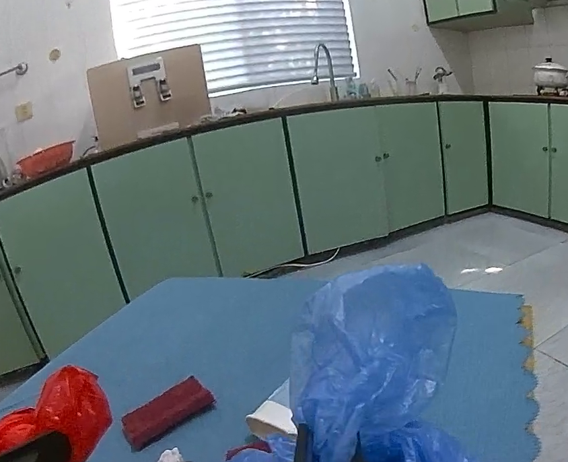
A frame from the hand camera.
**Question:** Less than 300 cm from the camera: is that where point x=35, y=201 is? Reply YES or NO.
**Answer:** YES

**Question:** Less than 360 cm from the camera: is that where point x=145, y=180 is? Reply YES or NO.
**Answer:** YES

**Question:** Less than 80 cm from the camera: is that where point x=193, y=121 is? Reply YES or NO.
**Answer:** NO

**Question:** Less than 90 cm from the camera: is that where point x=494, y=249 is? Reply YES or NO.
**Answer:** NO

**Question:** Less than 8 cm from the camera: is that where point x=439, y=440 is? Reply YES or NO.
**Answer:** NO

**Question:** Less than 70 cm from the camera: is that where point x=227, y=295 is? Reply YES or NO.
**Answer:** YES

